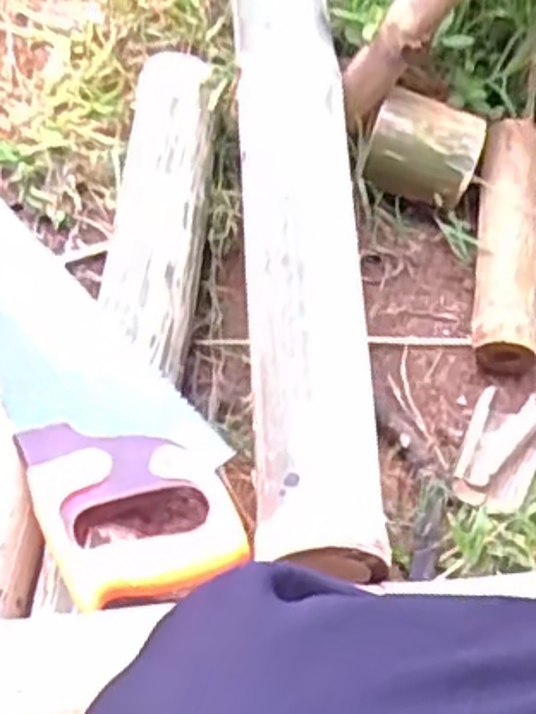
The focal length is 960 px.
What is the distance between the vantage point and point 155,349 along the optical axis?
0.705 m

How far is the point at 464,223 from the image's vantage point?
33.69 inches

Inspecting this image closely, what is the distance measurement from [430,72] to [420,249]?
163mm

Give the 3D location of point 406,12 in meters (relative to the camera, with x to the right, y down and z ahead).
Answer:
(0.105, -0.257, 0.753)

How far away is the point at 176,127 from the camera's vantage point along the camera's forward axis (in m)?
0.815

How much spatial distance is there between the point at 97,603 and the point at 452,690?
1.188 ft

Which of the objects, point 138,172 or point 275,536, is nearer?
point 275,536

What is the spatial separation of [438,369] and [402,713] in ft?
1.861

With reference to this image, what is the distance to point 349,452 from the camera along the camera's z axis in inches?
23.28

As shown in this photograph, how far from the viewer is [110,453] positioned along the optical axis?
63.6 centimetres

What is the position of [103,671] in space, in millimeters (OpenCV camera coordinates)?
(-91, 173, 516)

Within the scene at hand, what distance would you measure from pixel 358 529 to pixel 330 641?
0.308 m

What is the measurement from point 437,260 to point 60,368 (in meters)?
0.349

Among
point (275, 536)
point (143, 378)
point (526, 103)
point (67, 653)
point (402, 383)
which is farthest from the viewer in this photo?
point (526, 103)

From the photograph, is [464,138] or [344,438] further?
[464,138]

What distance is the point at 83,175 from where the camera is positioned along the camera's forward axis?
865 mm

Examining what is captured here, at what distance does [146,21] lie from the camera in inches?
35.55

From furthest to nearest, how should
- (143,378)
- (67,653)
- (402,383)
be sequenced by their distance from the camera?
1. (402,383)
2. (143,378)
3. (67,653)

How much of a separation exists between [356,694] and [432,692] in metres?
0.021

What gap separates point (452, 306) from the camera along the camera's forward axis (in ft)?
2.728

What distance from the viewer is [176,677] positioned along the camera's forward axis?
0.863 ft

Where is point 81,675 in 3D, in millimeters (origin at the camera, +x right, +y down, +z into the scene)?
(-102, 174, 513)
